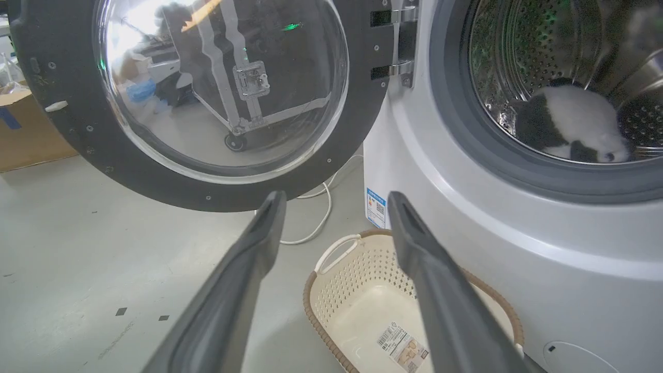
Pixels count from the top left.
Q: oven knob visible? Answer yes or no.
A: No.
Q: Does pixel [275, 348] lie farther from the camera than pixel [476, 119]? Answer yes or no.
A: Yes.
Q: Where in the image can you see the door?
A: [67, 129]
